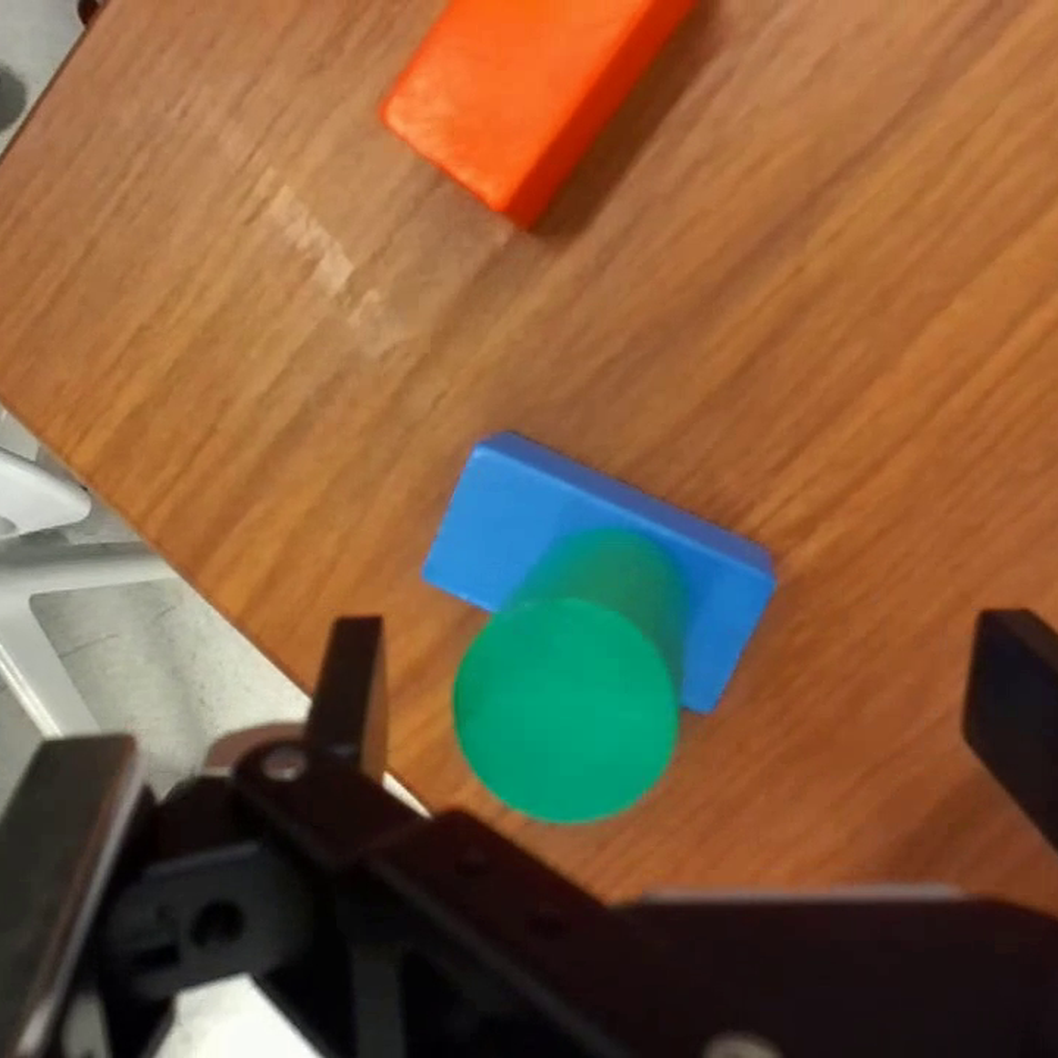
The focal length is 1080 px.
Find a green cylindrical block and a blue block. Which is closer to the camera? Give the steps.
Green cylindrical block: at (576, 651), depth ≈ 15.1 cm
Blue block: at (531, 497), depth ≈ 19.2 cm
Comparison: 15.1 < 19.2
Answer: green cylindrical block
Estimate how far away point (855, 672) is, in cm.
21.2
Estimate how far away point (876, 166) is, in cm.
19.7
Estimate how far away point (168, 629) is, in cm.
111.2
